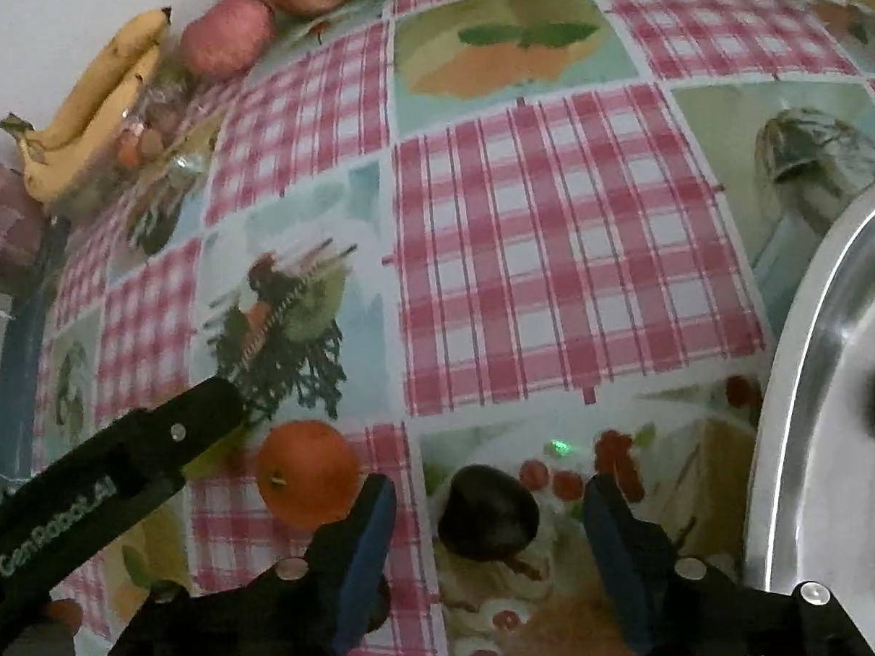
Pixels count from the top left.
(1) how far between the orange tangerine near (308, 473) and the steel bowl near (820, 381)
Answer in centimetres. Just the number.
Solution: 16.4
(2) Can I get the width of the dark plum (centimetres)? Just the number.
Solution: 2.7
